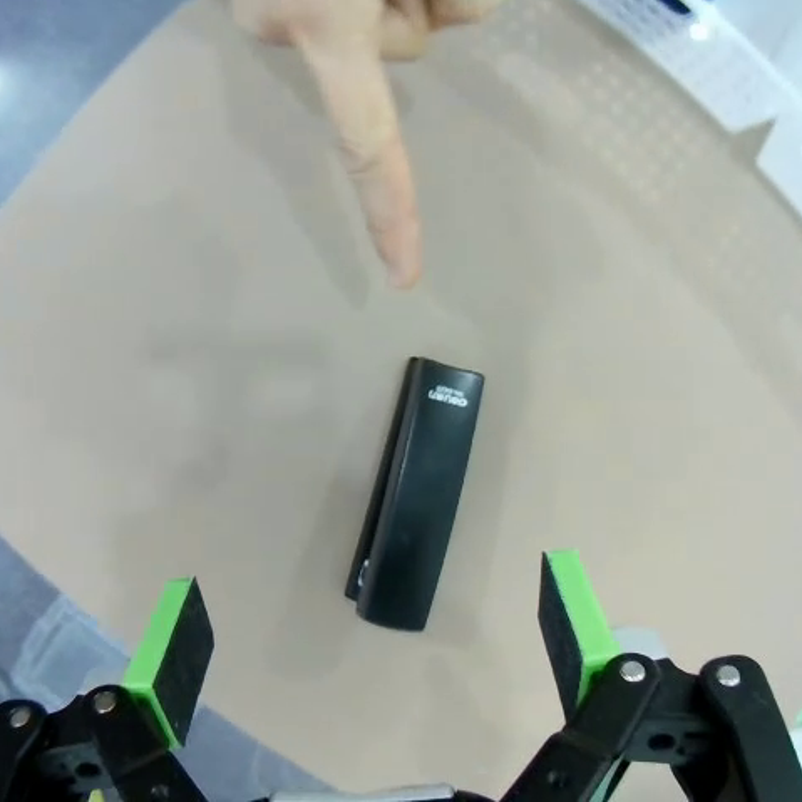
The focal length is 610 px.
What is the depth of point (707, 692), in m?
0.078
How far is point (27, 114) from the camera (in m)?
1.211
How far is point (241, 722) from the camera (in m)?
0.293
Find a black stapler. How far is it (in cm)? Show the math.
Pixel: (416, 491)
Edges: (380, 624), (451, 368)
Span in the image = sqrt((451 - 380)^2 + (624 - 368)^2) = 266 px
True span: about 10.9 cm
Depth = focal length * true span / span in the image = 610 * 10.9 / 266 = 25.0 cm
